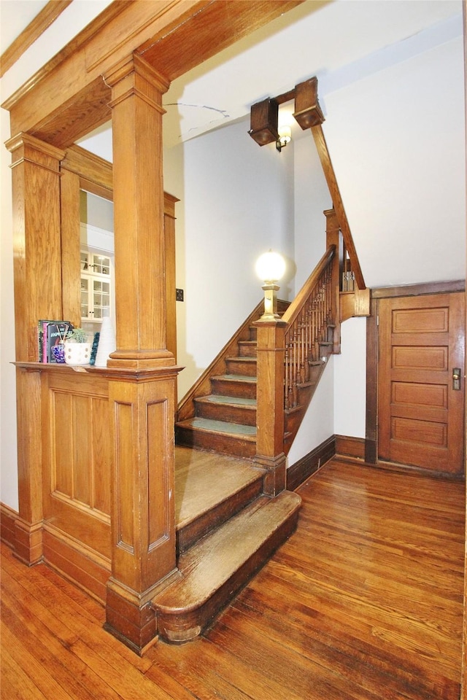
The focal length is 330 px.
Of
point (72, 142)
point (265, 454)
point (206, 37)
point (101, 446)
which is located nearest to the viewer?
point (206, 37)

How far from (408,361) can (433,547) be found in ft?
6.10

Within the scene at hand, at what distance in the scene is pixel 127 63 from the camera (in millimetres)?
1356

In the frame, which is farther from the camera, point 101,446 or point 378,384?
point 378,384

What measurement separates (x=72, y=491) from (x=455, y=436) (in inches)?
131

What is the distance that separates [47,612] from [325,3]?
9.79 ft

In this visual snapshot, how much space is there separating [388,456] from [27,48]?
429 centimetres

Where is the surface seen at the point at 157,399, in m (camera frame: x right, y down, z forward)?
(-0.33, 0.22, 1.45)

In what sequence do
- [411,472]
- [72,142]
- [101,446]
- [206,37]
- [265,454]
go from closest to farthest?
[206,37] → [101,446] → [72,142] → [265,454] → [411,472]

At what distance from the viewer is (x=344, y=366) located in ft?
12.5

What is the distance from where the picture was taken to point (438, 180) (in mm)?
2469

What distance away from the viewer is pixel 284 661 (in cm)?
133

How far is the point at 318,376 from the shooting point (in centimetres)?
336

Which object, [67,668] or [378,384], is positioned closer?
[67,668]

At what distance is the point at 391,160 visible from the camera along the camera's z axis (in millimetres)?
2486

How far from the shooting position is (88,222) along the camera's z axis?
13.7 ft

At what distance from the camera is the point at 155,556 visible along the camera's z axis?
1458 millimetres

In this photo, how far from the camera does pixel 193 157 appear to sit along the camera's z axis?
3.22 metres

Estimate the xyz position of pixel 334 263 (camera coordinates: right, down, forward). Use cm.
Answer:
(111, -95, 369)

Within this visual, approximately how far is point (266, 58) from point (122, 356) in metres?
1.61

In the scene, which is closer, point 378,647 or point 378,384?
point 378,647

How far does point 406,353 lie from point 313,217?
245 centimetres

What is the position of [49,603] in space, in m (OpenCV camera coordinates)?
(-0.90, 1.24, 1.64)
